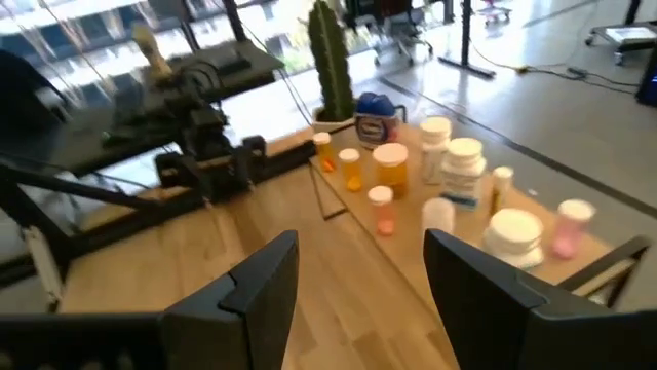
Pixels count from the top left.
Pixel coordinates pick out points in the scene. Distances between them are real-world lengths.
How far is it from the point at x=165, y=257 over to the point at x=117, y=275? 96 mm
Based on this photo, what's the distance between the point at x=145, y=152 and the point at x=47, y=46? 2869 mm
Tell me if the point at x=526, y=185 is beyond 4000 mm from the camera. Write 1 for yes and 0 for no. 0
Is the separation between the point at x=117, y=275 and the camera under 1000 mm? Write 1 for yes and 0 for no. 1
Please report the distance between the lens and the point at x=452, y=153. 385 mm
